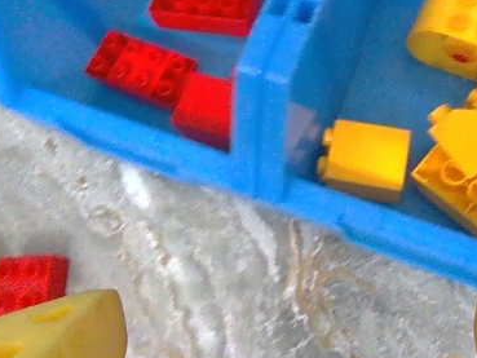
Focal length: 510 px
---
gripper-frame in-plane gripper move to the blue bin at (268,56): Left 11 mm and up 12 mm.
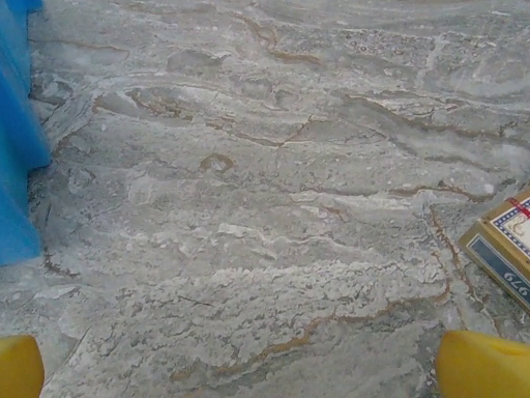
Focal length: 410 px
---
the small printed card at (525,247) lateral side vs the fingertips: Right.
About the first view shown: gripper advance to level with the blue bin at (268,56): 114 mm.
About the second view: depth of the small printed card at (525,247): 143 mm.
